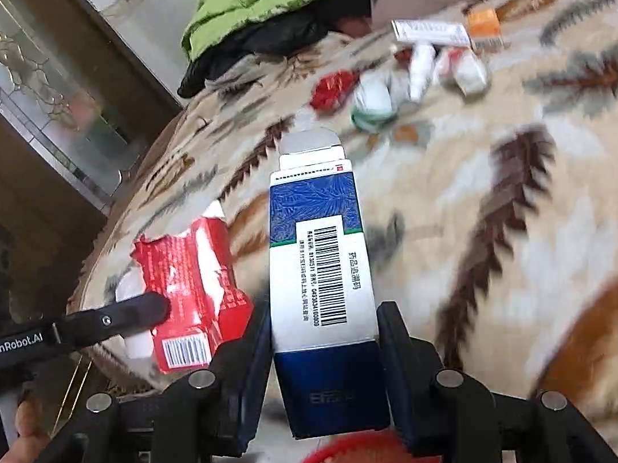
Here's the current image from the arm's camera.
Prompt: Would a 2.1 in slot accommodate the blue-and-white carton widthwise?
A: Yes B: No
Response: A

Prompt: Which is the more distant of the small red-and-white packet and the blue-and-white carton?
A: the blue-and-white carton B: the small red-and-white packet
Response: B

